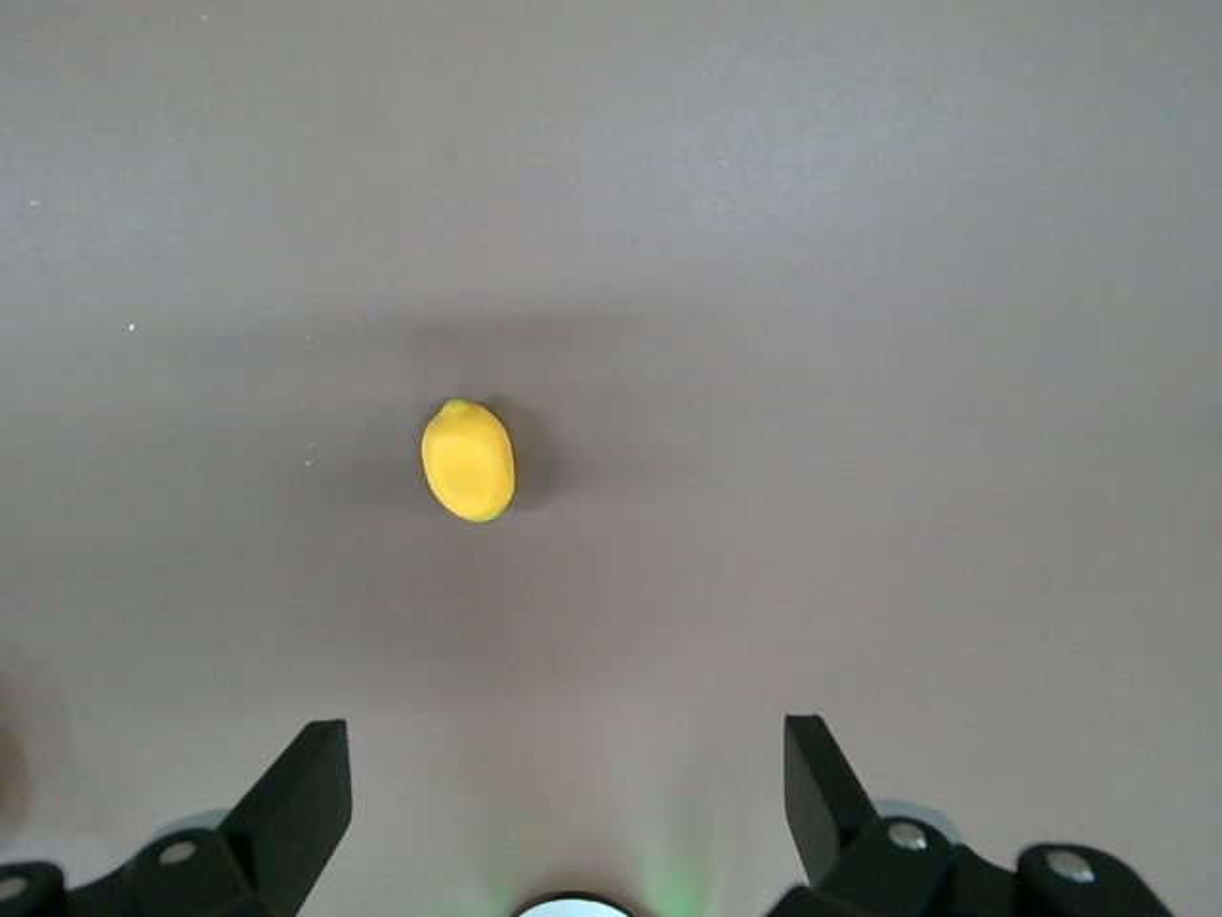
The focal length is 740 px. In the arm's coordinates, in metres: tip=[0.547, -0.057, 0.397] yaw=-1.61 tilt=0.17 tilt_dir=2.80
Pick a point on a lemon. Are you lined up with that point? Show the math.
Lemon: at (468, 461)
Going straight down, the gripper lands at: (623, 390)
Gap right in the image ≈ -0.105 m
Gap up in the image ≈ -0.037 m
Image right, in the arm's axes = (cos(yaw), sin(yaw)) = (cos(-1.61), sin(-1.61)) = (-0.039, -0.999)
Image up, in the arm's axes = (-sin(yaw), cos(yaw)) = (0.999, -0.039)
Move = gap right × image right + gap up × image up = -0.105 × (-0.039, -0.999) + (-0.037) × (0.999, -0.039) = (-0.033, 0.106) m
Goal = tip + move = (0.547, -0.057) + (-0.033, 0.106) = (0.514, 0.049) m
Distance to move = √((-0.033)² + 0.106²) = 0.111 m
Lined up (within 0.02 m)? 0.111 ≥ 0.02, so no
